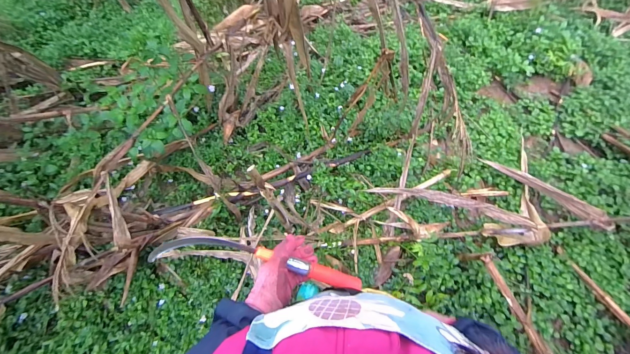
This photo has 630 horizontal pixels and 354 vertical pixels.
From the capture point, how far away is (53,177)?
4.529ft

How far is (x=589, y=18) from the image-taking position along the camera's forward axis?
5.887ft

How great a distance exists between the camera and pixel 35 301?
1163mm

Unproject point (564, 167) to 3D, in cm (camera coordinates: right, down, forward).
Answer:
(118.4, -4.6, 142.5)

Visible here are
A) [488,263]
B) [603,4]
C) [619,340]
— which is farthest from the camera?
[603,4]

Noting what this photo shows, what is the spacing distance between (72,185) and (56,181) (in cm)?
8.8

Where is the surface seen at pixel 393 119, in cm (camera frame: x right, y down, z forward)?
(36.3, -26.8, 139.0)

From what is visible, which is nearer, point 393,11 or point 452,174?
point 393,11

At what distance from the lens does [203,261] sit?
126.5 centimetres

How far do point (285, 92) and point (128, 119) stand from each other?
0.701m

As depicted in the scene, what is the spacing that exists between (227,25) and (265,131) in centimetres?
52.3

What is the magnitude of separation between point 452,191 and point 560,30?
118.3 cm

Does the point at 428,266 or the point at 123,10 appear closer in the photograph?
the point at 428,266

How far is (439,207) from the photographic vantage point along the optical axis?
137.0cm

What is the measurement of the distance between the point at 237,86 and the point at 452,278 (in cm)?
130.7

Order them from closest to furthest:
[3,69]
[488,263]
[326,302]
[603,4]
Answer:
[326,302] < [488,263] < [3,69] < [603,4]

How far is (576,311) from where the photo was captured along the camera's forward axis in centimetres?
117.8

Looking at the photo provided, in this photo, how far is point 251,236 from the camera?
1.206 meters

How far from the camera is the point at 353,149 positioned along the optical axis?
1.511 m

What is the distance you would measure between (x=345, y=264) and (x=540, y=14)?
6.025 ft

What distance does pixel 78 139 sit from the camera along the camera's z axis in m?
1.453

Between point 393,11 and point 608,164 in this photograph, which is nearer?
point 393,11

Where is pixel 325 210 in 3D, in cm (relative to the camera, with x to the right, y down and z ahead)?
(4.8, 15.3, 135.4)
